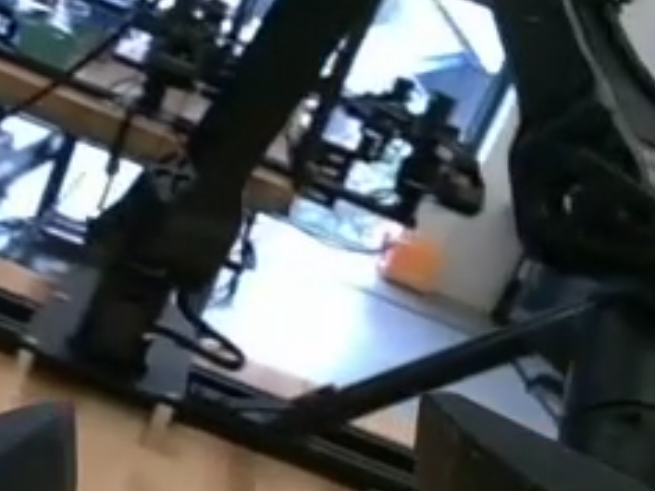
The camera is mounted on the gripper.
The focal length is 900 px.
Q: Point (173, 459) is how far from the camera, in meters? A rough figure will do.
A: around 0.59 m
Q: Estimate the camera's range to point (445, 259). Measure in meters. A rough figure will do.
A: around 4.74 m
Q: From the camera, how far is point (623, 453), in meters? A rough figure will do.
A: around 0.31 m
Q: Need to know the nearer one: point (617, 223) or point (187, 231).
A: point (617, 223)
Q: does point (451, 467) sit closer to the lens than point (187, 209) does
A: yes
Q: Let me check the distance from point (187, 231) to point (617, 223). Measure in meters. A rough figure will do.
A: around 0.35 m
